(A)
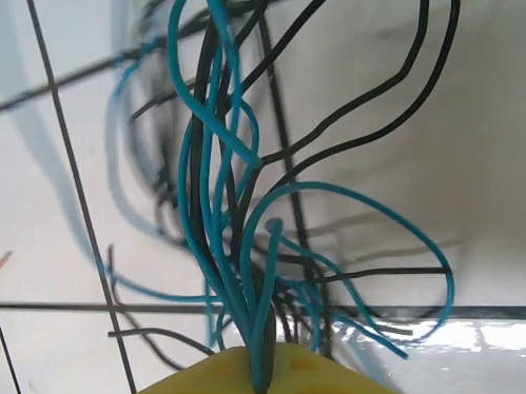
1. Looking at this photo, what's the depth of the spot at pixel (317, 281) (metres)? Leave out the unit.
0.14
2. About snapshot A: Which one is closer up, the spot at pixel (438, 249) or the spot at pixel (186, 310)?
spot at pixel (438, 249)
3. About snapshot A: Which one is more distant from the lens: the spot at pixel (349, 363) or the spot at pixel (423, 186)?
spot at pixel (349, 363)
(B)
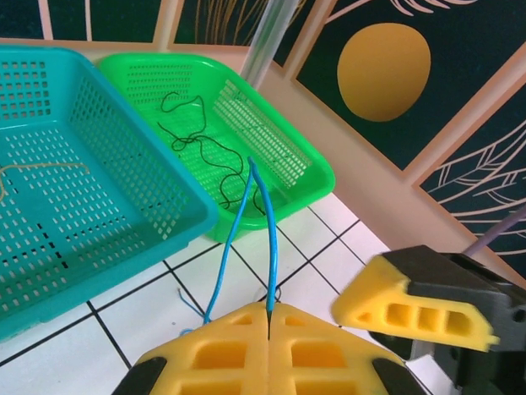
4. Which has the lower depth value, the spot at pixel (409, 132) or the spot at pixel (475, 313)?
spot at pixel (475, 313)
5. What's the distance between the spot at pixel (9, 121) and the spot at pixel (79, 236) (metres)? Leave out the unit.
0.21
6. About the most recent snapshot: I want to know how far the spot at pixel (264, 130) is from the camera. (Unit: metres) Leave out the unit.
0.63
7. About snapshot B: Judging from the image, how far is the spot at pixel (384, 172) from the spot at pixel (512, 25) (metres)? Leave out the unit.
0.30
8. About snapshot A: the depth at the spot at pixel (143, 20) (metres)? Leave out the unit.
0.15
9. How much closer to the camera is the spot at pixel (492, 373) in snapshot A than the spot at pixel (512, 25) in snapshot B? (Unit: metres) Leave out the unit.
0.37
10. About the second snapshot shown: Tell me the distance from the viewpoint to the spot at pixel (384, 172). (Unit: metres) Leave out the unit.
0.68
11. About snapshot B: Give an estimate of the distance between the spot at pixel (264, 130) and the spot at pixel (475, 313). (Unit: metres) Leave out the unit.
0.54
